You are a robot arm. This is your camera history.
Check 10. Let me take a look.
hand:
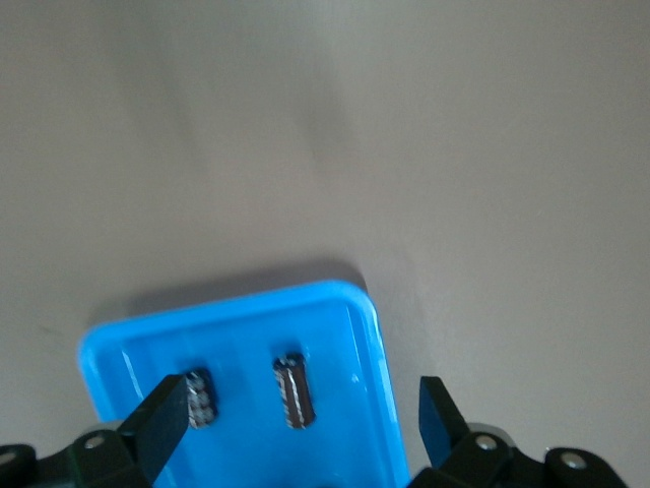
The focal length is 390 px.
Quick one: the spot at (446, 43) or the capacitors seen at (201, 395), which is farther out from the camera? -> The capacitors seen at (201, 395)
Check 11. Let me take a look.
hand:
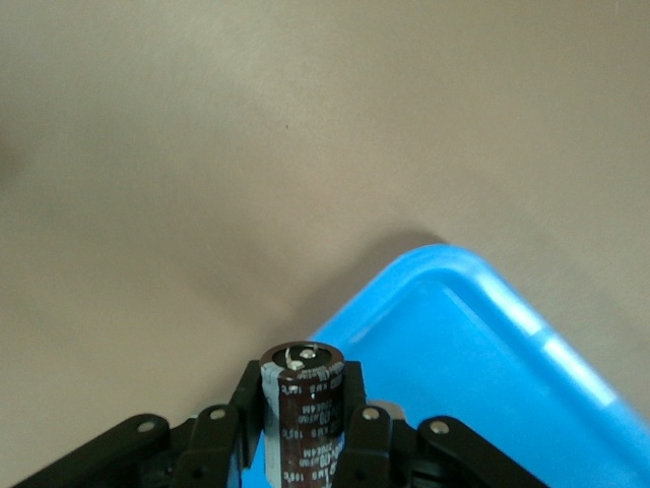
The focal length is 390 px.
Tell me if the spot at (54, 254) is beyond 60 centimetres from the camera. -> No
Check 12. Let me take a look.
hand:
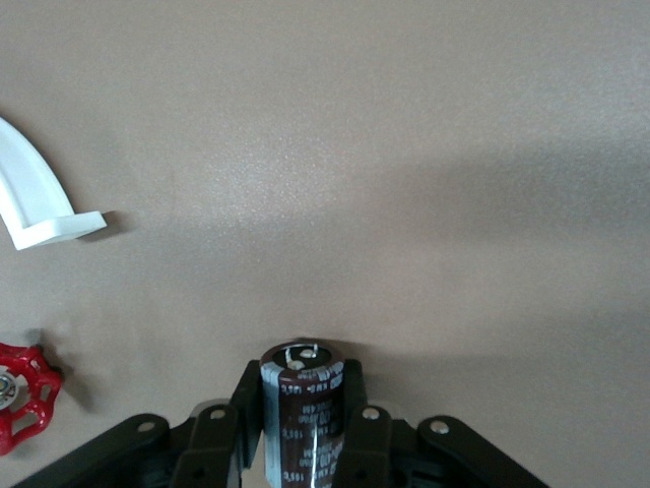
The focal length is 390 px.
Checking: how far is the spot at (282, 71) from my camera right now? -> About 14.5 centimetres
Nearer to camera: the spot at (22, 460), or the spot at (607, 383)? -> The spot at (607, 383)
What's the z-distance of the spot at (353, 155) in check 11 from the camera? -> About 23.7 centimetres
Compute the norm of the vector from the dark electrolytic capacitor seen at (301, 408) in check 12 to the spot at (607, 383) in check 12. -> About 10.7 centimetres
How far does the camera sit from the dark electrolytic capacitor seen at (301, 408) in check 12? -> About 13.1 centimetres
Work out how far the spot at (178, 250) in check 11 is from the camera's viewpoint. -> About 25.3 centimetres
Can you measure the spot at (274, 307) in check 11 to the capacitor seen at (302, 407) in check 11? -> About 12.5 centimetres
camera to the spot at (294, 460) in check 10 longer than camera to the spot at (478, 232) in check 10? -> Yes
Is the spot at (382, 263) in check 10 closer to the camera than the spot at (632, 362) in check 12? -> No
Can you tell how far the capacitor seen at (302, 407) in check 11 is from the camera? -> About 12.9 centimetres
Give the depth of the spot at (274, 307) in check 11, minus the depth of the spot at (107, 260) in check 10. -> -9.8 centimetres
